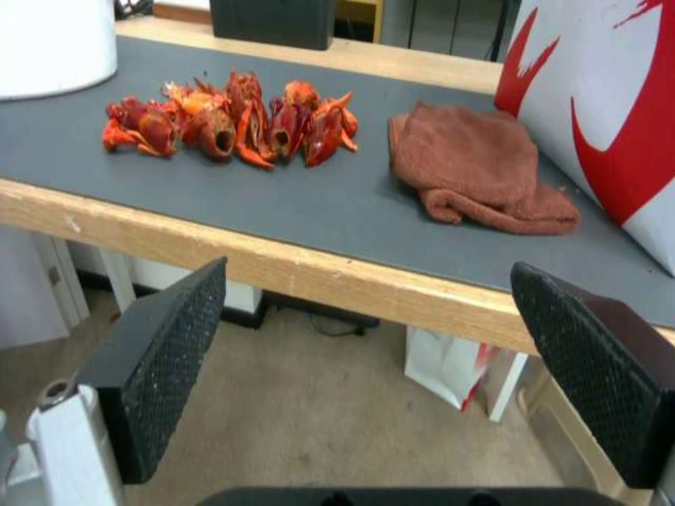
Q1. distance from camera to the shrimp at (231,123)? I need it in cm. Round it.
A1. 28 centimeters.

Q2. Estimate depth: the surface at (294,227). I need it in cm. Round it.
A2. 23 centimeters.

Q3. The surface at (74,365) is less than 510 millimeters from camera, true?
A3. No.

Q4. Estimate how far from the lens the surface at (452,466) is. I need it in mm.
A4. 955 millimeters.

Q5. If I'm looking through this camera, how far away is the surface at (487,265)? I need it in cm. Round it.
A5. 22 centimeters.

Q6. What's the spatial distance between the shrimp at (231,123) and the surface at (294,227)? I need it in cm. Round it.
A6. 10 centimeters.

